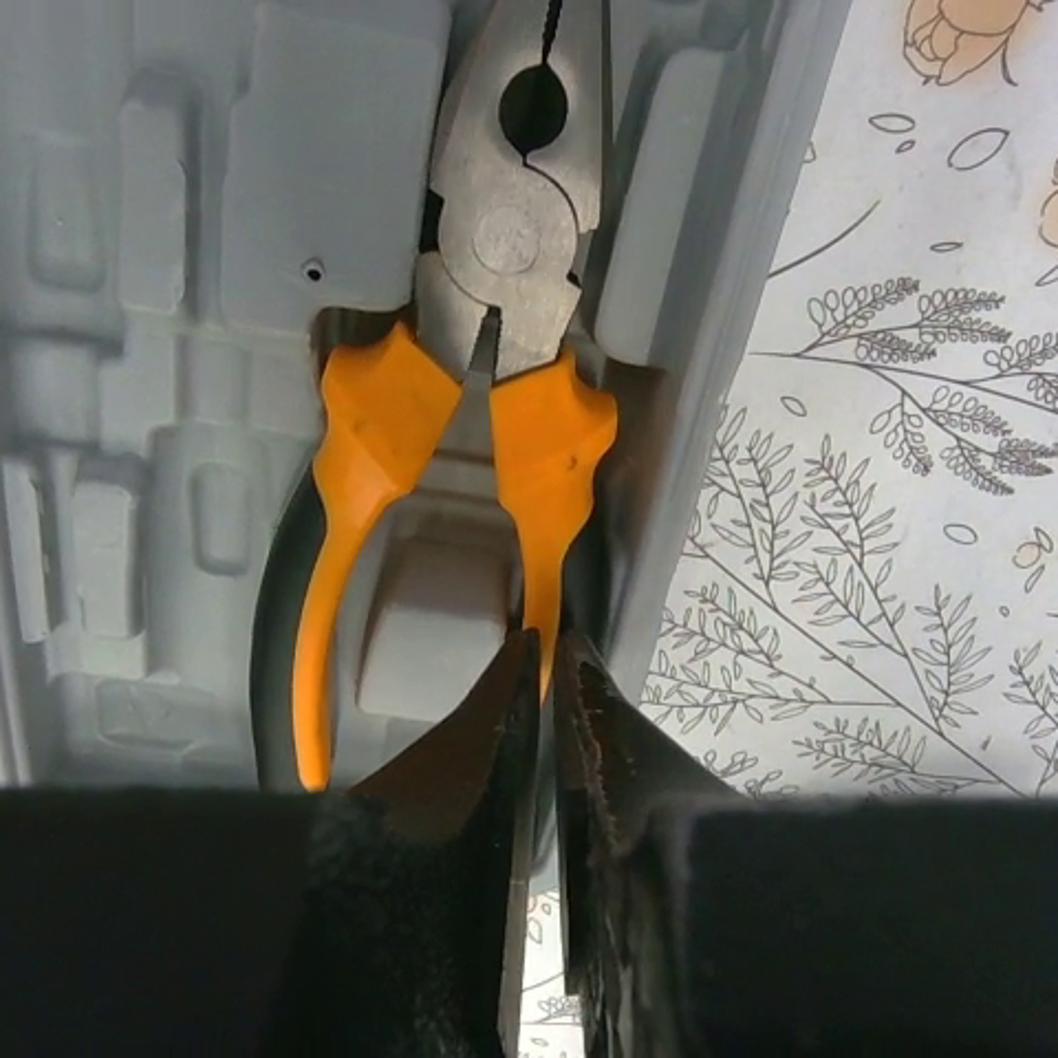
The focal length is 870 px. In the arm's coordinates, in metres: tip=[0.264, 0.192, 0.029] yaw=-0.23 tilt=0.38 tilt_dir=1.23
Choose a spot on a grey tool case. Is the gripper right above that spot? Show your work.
Grey tool case: at (109, 208)
Where the gripper would land: (541, 568)
Offset right in the picture ≈ -0.062 m
Offset up in the picture ≈ 0.072 m
Picture right, in the arm's axes = (cos(yaw), sin(yaw)) = (cos(-0.23), sin(-0.23)) = (0.974, -0.228)
Picture up, in the arm's axes = (-sin(yaw), cos(yaw)) = (0.228, 0.974)
Move = offset right × picture right + offset up × picture up = -0.062 × (0.974, -0.228) + 0.072 × (0.228, 0.974) = (-0.044, 0.084) m
Target = tip + move = (0.264, 0.192) + (-0.044, 0.084) = (0.220, 0.276) m
Length of the move = √((-0.044)² + 0.084²) = 0.095 m
Lined up (within 0.02 m)? 0.095 ≥ 0.02, so no
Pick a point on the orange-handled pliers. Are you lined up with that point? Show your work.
Orange-handled pliers: at (521, 155)
Where the gripper would land: (541, 568)
Offset right in the picture ≈ -0.003 m
Offset up in the picture ≈ 0.078 m
Picture right, in the arm's axes = (cos(yaw), sin(yaw)) = (cos(-0.23), sin(-0.23)) = (0.974, -0.228)
Picture up, in the arm's axes = (-sin(yaw), cos(yaw)) = (0.228, 0.974)
Move = offset right × picture right + offset up × picture up = -0.003 × (0.974, -0.228) + 0.078 × (0.228, 0.974) = (0.015, 0.077) m
Target = tip + move = (0.264, 0.192) + (0.015, 0.077) = (0.279, 0.269) m
Length of the move = √(0.015² + 0.077²) = 0.078 m
Lined up (within 0.02 m)? 0.078 ≥ 0.02, so no
